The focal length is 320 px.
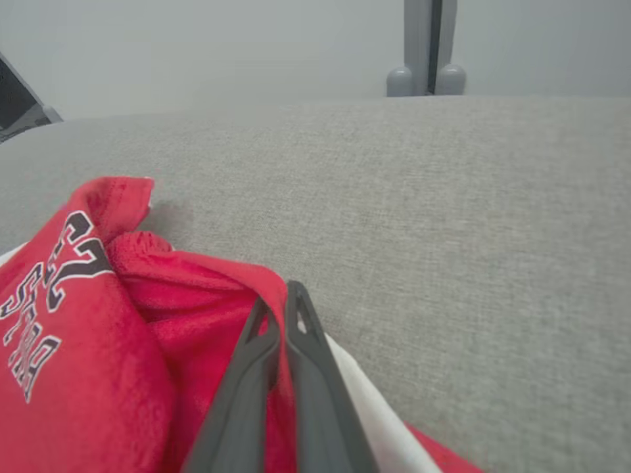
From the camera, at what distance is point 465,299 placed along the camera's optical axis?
0.416ft

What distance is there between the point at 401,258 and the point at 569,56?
0.487 meters

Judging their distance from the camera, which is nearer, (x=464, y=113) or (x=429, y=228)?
(x=429, y=228)

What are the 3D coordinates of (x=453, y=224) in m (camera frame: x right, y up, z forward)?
(0.061, 0.005, 0.152)

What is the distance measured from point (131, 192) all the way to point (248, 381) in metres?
0.146

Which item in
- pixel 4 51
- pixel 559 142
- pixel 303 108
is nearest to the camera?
pixel 559 142

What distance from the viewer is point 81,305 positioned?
10.1 centimetres

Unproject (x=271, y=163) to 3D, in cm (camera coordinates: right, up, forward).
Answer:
(-2.9, 4.7, 21.3)

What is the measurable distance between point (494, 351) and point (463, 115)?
0.510 feet

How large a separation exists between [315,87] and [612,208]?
53.6cm

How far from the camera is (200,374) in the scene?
0.108 meters

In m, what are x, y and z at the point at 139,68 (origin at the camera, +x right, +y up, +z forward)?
(-0.382, 0.365, 0.684)

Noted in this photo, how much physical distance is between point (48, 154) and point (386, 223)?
0.376m

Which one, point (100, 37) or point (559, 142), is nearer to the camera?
point (559, 142)

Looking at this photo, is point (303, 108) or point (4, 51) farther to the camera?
point (4, 51)

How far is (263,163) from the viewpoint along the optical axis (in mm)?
215

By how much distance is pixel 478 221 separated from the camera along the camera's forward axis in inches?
5.98

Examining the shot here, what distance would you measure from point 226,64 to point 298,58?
5.83 inches

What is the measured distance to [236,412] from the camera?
5.8cm

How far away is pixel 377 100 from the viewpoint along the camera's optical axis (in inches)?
9.95

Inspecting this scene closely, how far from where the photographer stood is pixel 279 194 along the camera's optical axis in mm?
188

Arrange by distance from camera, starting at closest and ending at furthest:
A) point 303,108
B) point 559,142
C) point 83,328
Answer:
point 83,328 < point 559,142 < point 303,108

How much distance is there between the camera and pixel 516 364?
0.357ft
